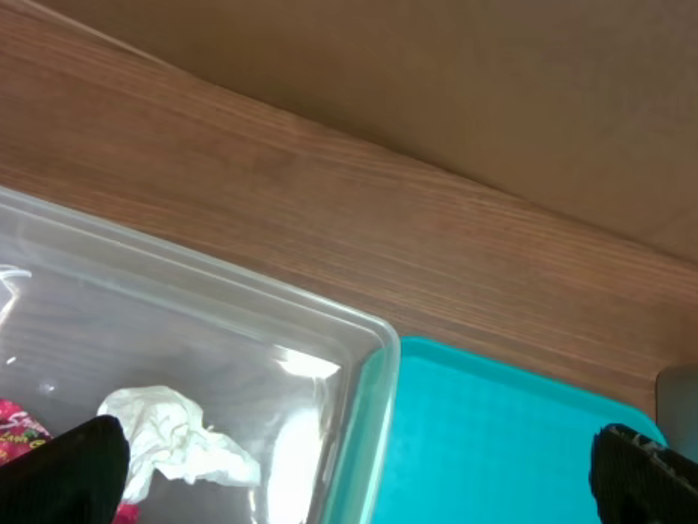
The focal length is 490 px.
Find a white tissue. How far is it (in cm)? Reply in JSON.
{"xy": [191, 452], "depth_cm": 31.9}
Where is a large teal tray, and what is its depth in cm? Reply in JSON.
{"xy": [496, 427], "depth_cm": 42.7}
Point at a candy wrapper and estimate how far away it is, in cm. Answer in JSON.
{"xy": [5, 434], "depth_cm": 30.5}
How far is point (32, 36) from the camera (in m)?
0.450
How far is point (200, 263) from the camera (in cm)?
31.3
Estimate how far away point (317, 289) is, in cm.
43.4
